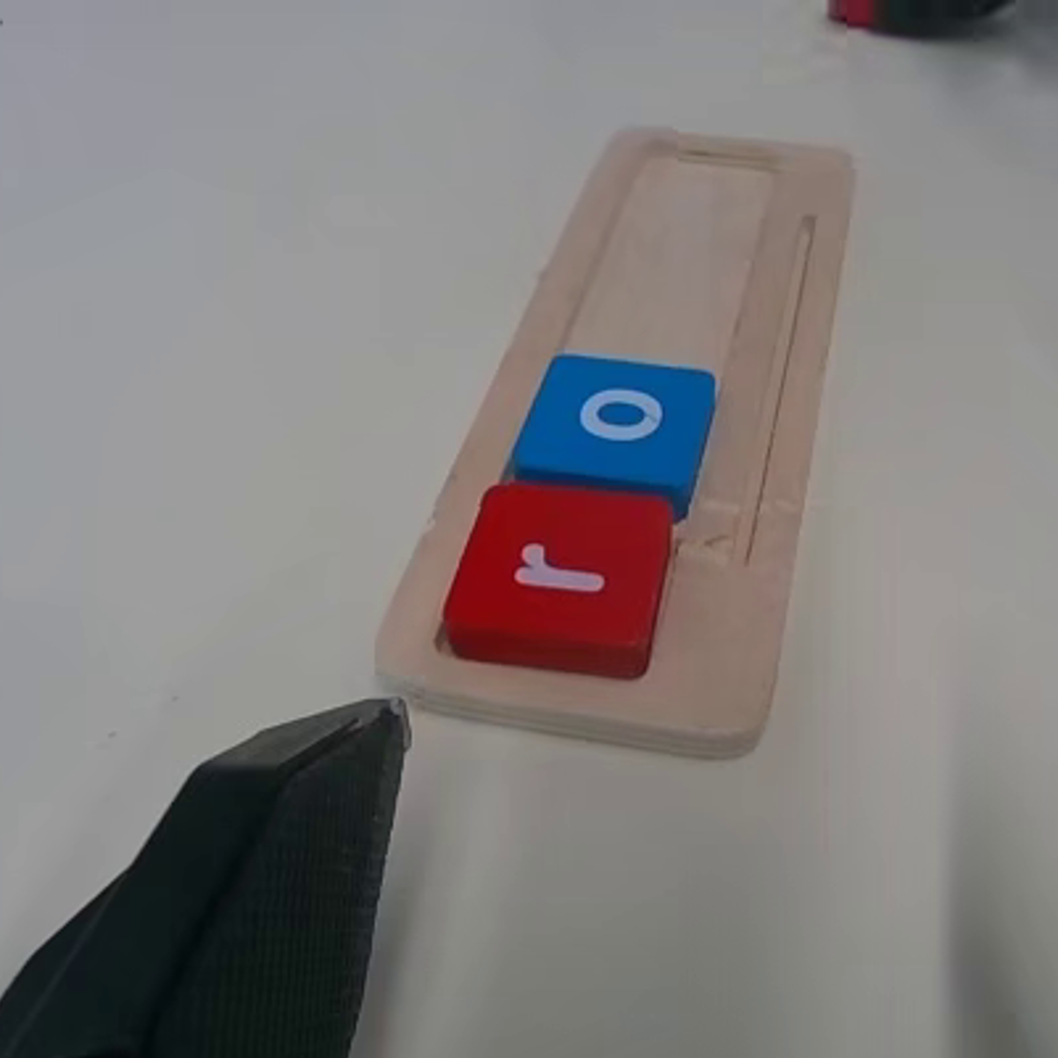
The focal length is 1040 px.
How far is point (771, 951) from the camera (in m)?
0.13
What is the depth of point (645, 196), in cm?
23.2
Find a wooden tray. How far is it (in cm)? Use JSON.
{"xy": [697, 257], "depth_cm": 21.7}
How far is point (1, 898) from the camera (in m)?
0.13
